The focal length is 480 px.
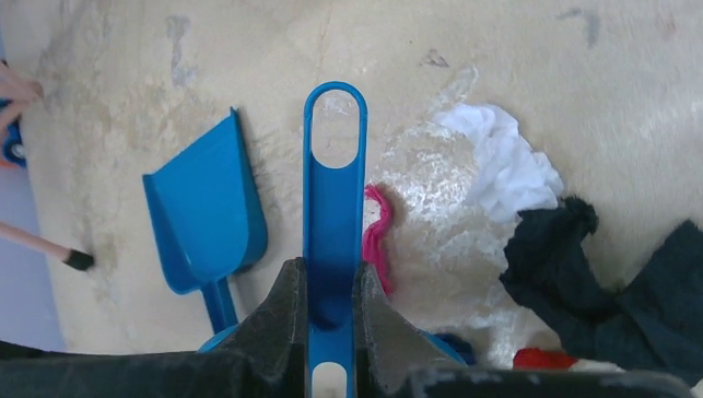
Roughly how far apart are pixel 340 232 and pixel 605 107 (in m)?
0.137

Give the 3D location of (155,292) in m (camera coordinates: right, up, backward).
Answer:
(-0.182, -0.087, -0.431)

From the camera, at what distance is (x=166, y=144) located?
15.63 inches

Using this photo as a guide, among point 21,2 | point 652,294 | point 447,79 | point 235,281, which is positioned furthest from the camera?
point 21,2

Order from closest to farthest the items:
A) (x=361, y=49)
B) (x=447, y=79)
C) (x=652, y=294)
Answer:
(x=652, y=294)
(x=447, y=79)
(x=361, y=49)

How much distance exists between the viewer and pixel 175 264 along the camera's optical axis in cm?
38.3

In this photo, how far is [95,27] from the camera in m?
0.451

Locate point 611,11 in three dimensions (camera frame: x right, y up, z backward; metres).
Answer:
(0.107, 0.077, -0.201)

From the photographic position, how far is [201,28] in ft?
1.173

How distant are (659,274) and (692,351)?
2.9 cm

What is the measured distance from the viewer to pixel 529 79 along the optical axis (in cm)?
22.2

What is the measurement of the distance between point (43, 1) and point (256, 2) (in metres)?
0.344

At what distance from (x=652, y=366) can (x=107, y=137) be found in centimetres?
46.3

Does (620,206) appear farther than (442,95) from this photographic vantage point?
No

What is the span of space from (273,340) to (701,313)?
0.581 ft

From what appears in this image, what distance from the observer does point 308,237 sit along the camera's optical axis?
14.1 centimetres

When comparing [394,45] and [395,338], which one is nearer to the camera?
[395,338]

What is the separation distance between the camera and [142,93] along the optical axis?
0.413 meters

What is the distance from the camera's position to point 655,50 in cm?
19.3

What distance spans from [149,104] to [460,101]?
286 mm

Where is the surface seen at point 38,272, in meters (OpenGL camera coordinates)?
(-0.419, -0.099, -0.615)

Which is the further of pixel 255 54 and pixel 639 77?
pixel 255 54

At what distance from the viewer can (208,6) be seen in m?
0.350
